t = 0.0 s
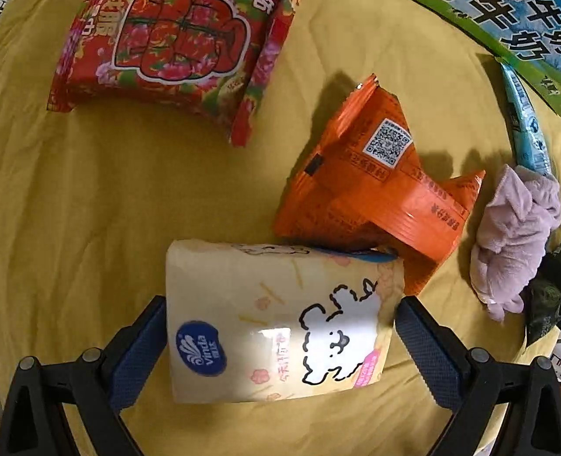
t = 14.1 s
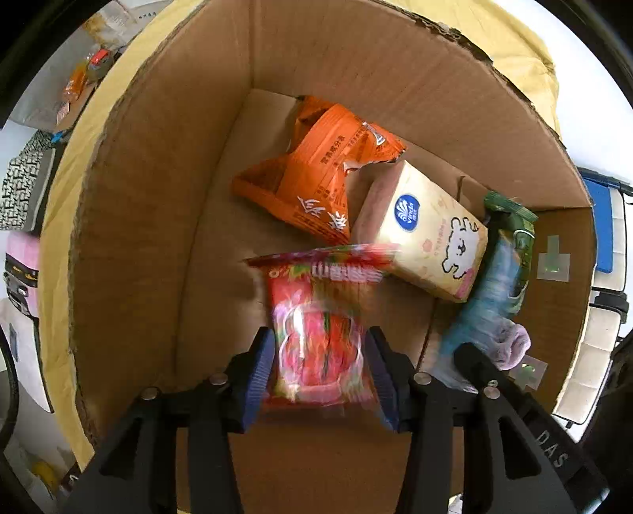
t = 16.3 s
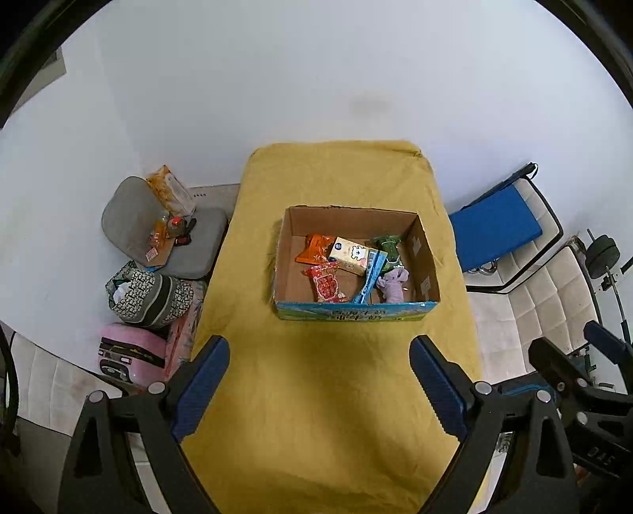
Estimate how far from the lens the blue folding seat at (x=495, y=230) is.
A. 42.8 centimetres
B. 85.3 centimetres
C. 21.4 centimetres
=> B
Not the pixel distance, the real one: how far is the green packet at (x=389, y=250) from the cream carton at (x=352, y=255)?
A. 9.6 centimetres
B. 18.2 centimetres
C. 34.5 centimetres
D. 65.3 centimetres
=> A
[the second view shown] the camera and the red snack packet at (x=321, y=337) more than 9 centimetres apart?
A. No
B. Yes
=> B
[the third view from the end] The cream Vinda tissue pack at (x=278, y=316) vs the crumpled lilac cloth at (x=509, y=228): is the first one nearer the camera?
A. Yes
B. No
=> A
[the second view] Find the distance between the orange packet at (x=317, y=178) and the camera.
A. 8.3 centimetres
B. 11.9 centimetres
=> B
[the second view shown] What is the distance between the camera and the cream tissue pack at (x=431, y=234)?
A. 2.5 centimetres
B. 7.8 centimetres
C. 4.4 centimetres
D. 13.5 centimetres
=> D
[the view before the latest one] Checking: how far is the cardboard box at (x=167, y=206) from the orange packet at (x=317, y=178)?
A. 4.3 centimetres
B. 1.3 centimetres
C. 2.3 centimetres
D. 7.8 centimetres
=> D
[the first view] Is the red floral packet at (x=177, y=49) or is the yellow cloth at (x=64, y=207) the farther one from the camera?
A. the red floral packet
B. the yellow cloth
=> B
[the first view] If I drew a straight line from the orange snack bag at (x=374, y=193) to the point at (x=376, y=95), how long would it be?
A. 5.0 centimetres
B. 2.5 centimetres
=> A
